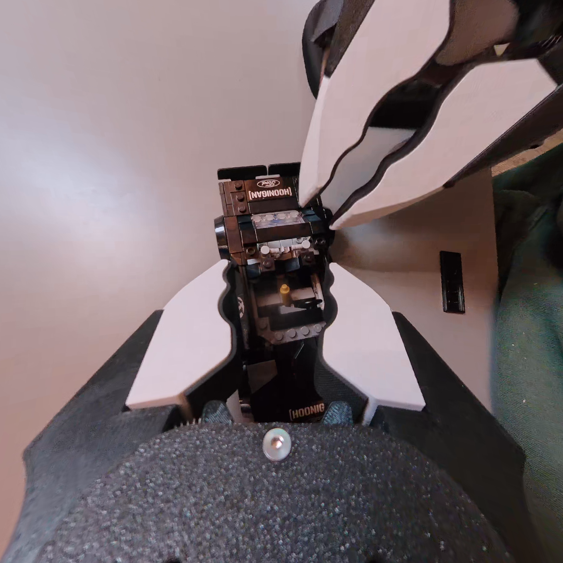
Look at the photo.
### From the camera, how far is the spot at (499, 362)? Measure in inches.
6.6 in

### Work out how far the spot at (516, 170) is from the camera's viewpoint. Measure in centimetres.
21.7 cm

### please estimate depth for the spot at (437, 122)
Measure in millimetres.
92 mm

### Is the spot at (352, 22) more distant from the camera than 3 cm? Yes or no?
yes

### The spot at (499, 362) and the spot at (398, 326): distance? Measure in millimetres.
144 mm

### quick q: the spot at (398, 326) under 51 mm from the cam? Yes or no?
no

